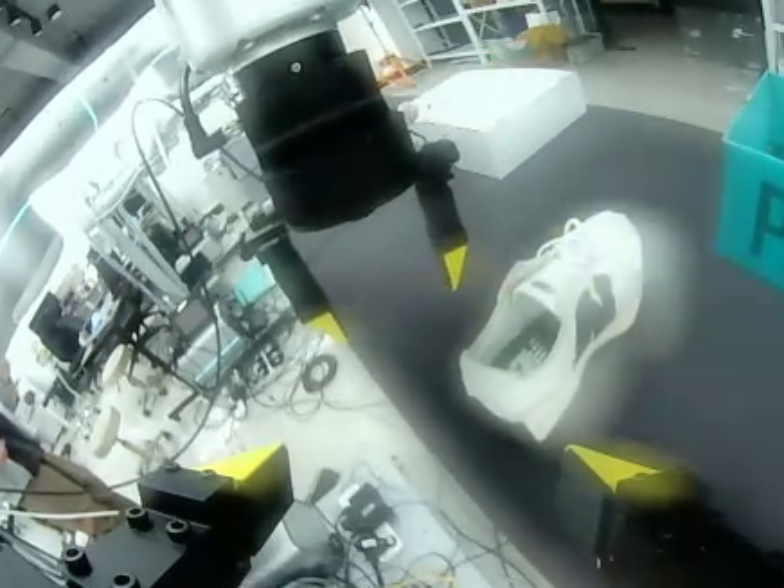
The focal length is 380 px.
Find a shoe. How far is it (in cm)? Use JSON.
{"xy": [561, 320], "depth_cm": 31.5}
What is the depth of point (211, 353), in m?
1.806
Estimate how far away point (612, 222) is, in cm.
39.1
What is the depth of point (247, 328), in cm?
200.5
